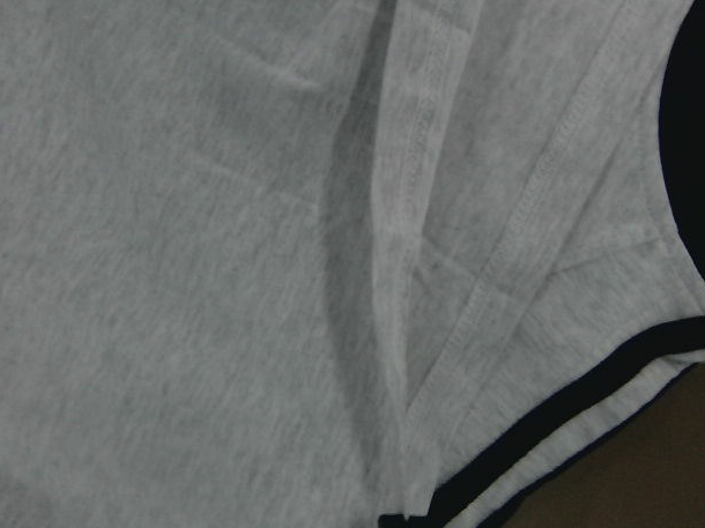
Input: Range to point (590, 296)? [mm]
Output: I'd say 193 millimeters.
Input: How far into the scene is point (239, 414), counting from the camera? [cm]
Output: Approximately 19.2 centimeters.
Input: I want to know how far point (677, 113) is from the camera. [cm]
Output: 18.9 centimeters or so.
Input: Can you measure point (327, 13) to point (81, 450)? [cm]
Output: It's about 17.7 centimeters.
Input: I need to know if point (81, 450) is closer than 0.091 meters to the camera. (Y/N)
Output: N.
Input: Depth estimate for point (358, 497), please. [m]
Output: That's 0.194 meters.
